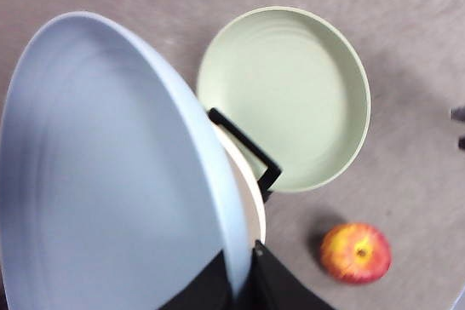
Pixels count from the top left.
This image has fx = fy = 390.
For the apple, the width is 8.1cm.
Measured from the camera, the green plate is 42.6cm away.
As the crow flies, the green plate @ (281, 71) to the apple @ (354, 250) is 22.1cm.
